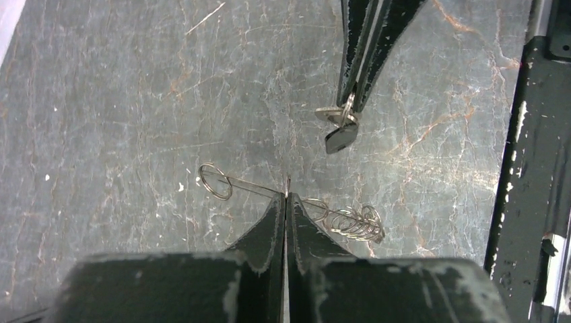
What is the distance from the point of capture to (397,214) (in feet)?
1.037

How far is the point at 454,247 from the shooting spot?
0.302m

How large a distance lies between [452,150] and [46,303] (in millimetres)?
527

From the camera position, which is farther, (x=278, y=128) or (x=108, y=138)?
(x=108, y=138)

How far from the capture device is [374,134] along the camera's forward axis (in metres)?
0.333

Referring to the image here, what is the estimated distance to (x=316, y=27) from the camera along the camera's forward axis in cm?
36.5

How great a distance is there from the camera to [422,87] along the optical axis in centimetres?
33.2

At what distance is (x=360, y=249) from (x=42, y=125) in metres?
0.466

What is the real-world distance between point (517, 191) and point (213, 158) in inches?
13.36

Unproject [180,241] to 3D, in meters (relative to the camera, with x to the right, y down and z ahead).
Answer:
(-0.133, 0.096, 0.352)

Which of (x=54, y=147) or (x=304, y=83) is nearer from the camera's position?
(x=304, y=83)

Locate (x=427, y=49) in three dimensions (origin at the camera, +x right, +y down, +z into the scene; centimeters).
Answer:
(16.0, -13.2, 33.8)

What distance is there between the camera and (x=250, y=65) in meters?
0.372

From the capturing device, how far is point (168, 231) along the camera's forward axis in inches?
14.05

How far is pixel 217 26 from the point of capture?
389mm

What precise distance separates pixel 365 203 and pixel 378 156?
2.16 inches

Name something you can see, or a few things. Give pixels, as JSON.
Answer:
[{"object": "key", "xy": [340, 139]}]

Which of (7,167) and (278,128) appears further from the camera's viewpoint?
(7,167)
